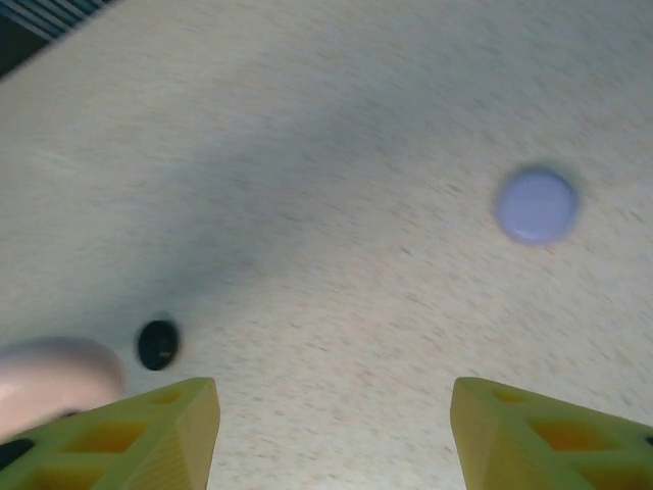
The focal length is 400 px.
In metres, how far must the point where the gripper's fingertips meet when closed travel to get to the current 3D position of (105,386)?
0.09

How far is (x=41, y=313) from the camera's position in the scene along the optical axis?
50.1 centimetres

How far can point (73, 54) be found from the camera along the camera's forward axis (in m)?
0.55

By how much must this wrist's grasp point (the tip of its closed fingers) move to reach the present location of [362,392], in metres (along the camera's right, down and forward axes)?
(0.025, 0.076, 0.215)

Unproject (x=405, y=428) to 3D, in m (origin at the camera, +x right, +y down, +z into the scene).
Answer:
(0.057, 0.131, 0.290)

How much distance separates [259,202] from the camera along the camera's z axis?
1.232ft

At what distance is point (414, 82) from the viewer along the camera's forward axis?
0.32m

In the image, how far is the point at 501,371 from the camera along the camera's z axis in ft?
0.88

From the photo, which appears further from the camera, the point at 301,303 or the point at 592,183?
the point at 301,303

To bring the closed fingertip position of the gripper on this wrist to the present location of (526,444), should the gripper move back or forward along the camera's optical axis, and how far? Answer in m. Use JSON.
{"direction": "back", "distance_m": 0.031}

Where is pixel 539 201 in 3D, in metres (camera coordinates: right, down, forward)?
(0.135, -0.030, 0.254)

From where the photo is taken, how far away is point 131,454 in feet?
0.20

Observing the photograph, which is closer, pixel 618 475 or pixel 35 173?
pixel 618 475

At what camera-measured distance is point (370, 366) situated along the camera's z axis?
30.8 centimetres

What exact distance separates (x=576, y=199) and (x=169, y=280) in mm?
367

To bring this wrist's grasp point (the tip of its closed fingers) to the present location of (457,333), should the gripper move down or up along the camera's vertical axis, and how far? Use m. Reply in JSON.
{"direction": "down", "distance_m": 0.025}

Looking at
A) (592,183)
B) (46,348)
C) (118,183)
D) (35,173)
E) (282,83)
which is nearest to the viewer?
(46,348)

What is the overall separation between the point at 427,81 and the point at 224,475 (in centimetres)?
37.8

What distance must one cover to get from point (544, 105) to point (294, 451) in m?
0.33

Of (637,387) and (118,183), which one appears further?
(118,183)

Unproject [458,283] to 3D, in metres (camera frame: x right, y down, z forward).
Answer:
(0.094, 0.025, 0.289)

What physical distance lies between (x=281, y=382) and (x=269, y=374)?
13 mm

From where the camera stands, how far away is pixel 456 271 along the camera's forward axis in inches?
11.43

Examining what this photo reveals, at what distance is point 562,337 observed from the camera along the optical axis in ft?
0.84

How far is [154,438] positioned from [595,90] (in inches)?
12.67

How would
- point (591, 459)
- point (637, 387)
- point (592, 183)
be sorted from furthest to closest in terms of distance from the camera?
1. point (592, 183)
2. point (637, 387)
3. point (591, 459)

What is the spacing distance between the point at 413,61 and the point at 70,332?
0.48 meters
